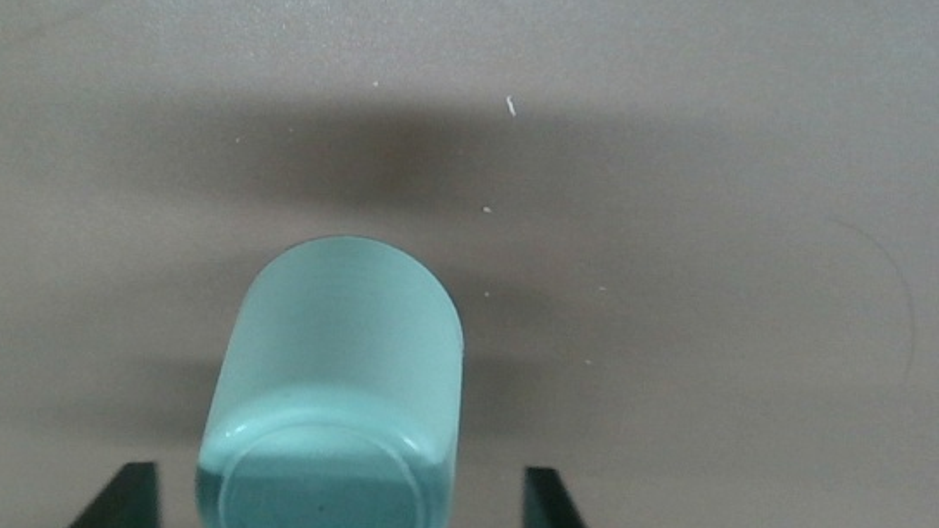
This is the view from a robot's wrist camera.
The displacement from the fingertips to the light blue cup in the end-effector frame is 0.00 metres to the left, 0.02 metres up and 0.02 metres back.
